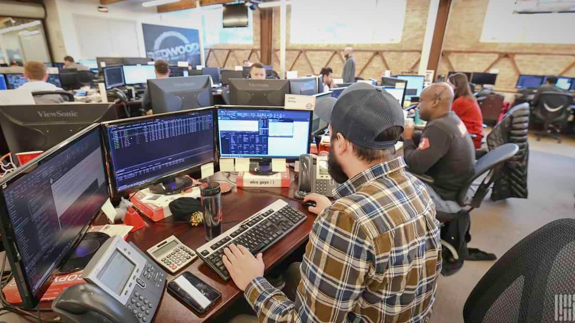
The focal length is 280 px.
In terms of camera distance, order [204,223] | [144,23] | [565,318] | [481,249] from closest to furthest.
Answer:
[565,318] → [204,223] → [481,249] → [144,23]

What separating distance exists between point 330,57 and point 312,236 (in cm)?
914

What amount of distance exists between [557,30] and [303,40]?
643cm

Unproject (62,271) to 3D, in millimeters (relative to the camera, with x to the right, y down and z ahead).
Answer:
(-717, 352, 904)

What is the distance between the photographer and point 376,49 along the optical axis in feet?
27.0

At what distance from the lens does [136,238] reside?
1.13 meters

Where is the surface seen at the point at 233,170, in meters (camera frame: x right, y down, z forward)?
(-0.32, 0.06, 1.68)

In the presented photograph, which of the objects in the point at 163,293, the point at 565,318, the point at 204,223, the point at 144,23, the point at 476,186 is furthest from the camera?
the point at 144,23

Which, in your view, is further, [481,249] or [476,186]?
[476,186]

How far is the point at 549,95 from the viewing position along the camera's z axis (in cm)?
544

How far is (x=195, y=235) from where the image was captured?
45.8 inches

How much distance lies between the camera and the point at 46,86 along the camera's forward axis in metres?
3.41

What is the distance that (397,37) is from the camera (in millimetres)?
7875

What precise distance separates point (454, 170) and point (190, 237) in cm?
188

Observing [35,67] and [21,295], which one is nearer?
[21,295]

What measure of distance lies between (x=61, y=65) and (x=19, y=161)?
7.23 meters

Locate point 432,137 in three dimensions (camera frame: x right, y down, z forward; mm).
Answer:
(1057, -176, 2048)

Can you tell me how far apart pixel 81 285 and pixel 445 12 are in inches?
305

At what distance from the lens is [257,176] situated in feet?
5.31

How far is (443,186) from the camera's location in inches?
86.2

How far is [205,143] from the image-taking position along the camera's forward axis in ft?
5.06

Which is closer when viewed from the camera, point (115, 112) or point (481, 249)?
point (115, 112)

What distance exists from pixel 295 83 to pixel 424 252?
182 centimetres
